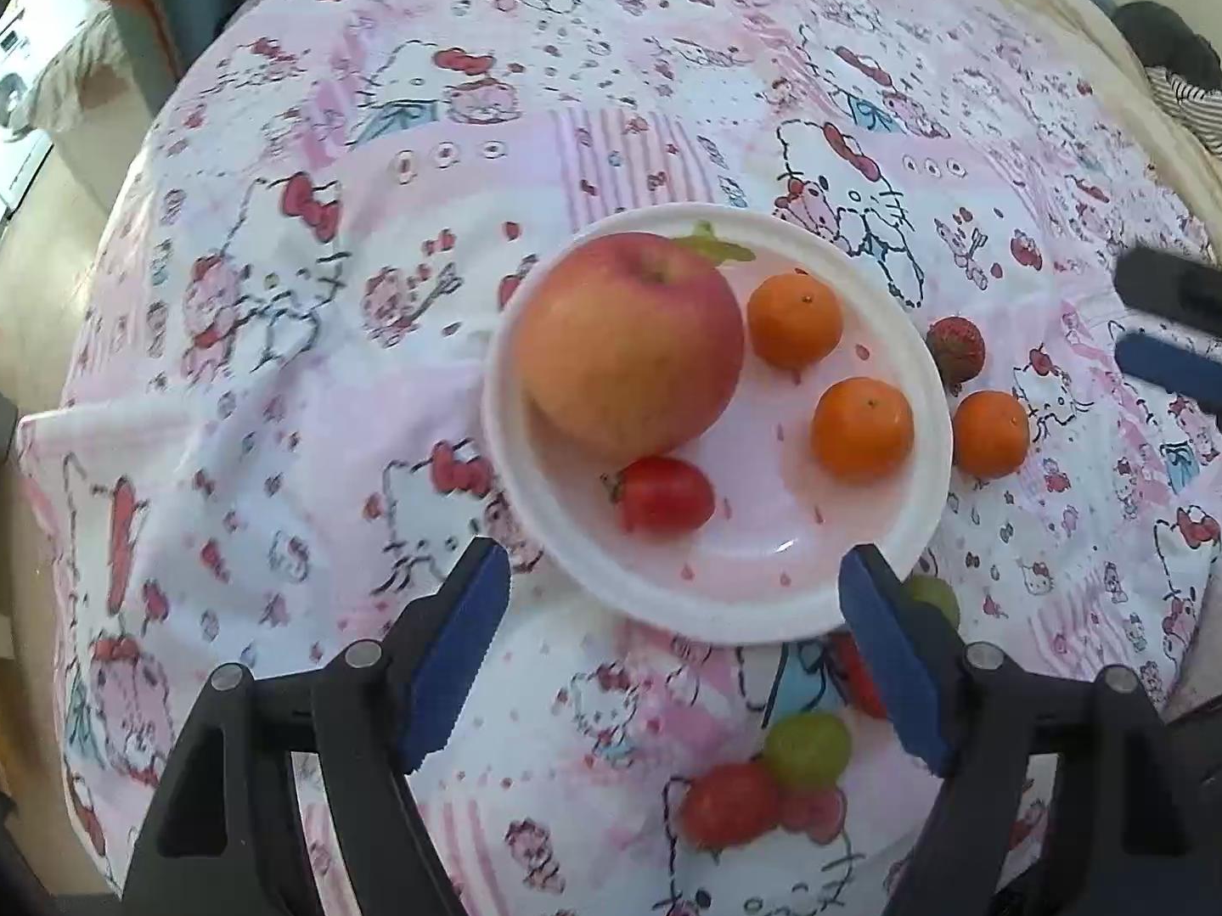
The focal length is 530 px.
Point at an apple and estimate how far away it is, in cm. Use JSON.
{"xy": [628, 340], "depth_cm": 15.3}
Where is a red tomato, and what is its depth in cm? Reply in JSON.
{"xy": [733, 804], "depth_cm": 13.2}
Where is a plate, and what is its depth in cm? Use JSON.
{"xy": [751, 578], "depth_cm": 19.1}
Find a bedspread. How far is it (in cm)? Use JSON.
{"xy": [261, 463], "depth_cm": 15.5}
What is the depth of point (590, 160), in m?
0.245
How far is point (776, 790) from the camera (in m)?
0.138
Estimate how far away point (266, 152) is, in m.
0.198
